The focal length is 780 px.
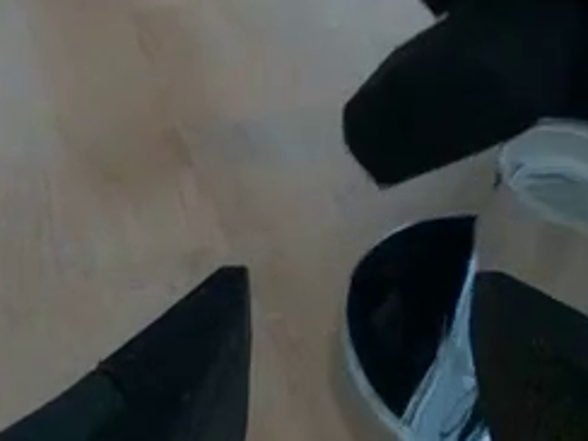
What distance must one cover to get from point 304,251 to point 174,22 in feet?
0.484

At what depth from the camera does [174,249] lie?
0.841 feet

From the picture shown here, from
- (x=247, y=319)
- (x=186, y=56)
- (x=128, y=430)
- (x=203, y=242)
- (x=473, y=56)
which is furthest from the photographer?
(x=186, y=56)

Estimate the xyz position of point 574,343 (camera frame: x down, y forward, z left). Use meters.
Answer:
(0.013, 0.082, -0.029)

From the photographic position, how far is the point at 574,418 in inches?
3.02

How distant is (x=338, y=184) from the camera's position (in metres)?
0.288

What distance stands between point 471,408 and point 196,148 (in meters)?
0.138

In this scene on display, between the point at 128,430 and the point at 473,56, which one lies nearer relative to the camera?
the point at 128,430

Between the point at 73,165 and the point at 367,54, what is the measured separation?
0.478 feet

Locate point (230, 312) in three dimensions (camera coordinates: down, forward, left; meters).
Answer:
(0.010, 0.091, 0.007)

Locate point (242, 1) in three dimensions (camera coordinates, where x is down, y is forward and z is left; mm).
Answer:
(-106, 375, 25)

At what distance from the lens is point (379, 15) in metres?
0.378

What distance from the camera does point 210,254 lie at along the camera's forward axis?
25.7cm

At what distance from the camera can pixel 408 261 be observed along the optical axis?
250 mm

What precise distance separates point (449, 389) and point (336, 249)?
64 mm

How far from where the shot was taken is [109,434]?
64mm

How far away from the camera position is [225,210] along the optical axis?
27.2 centimetres

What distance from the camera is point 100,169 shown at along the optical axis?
0.279 m

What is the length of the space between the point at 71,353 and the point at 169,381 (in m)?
0.161

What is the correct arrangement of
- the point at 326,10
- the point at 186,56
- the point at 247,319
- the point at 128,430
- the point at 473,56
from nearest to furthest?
the point at 128,430
the point at 247,319
the point at 473,56
the point at 186,56
the point at 326,10

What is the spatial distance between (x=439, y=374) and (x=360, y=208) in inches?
3.03

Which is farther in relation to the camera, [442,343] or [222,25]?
[222,25]

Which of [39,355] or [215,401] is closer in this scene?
[215,401]
